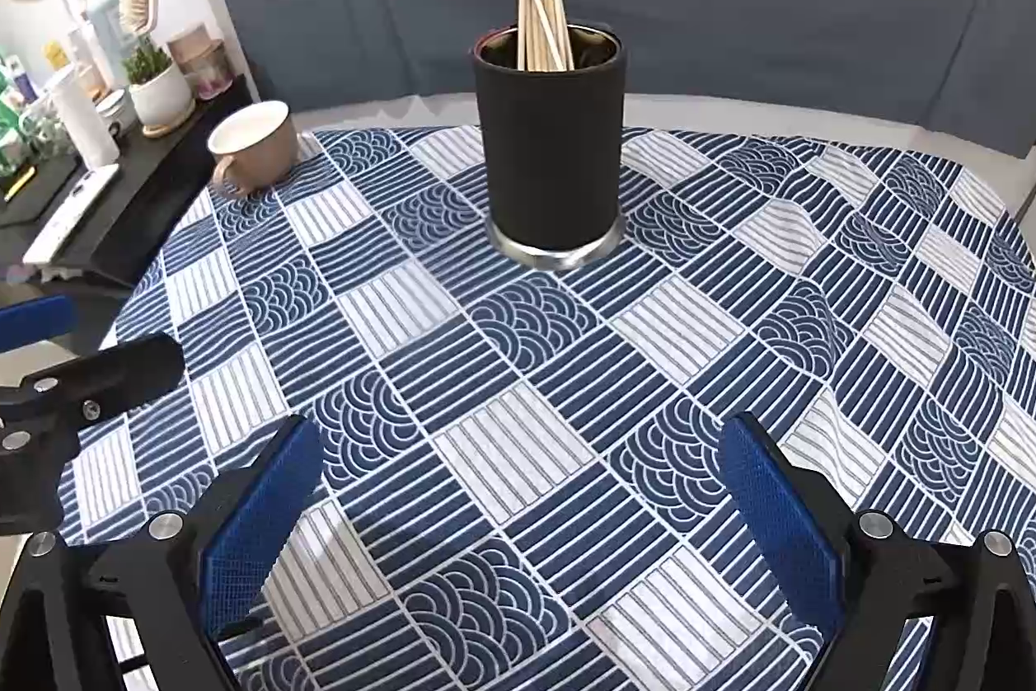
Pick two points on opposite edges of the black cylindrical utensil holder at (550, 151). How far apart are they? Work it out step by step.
Real size ≈ 9.8 cm
Edge pixels: (484, 149), (620, 146)
Size in the image = √((620 − 484)² + (149 − 146)²) = 136 px
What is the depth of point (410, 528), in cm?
27.4
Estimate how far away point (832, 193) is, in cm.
42.8
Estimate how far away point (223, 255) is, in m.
0.453
